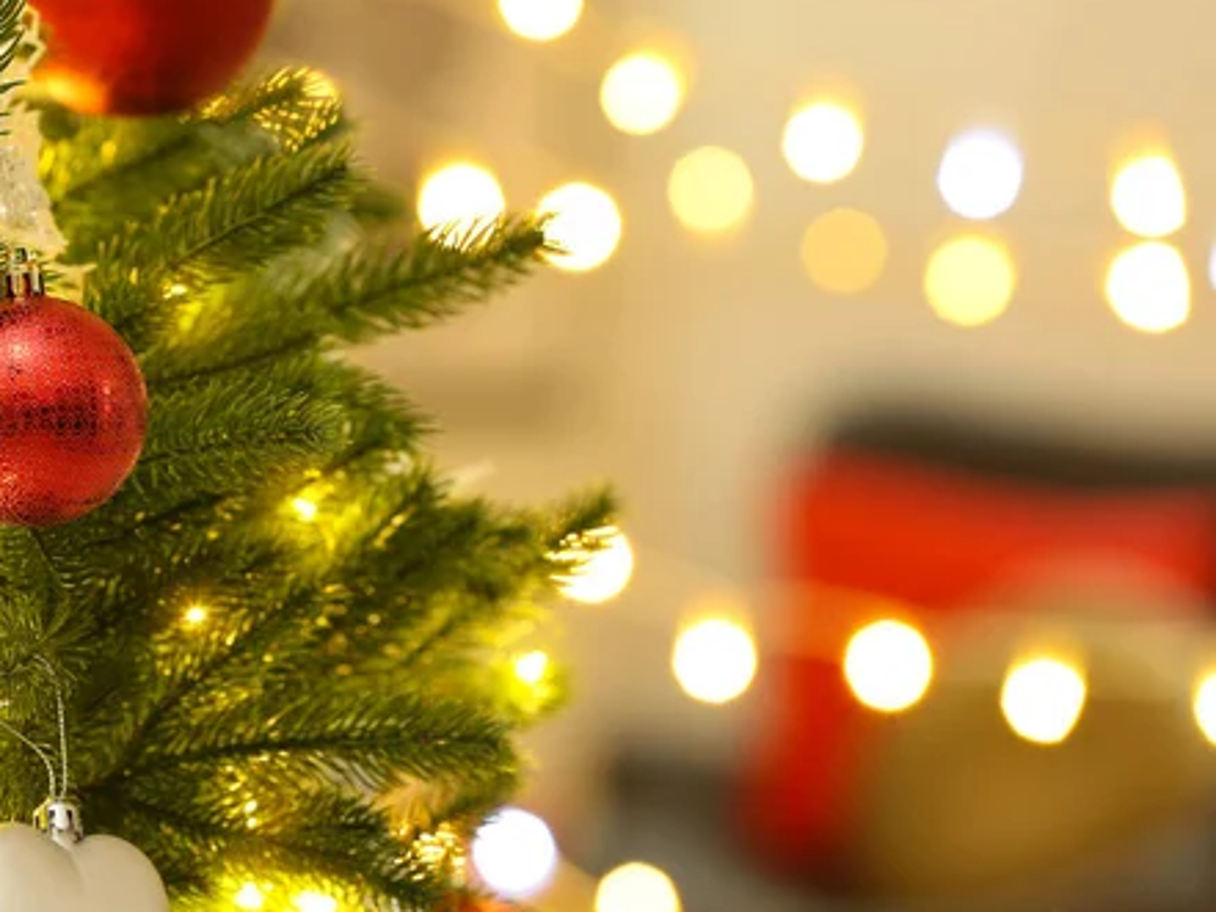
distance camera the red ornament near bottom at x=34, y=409 about 727 millimetres
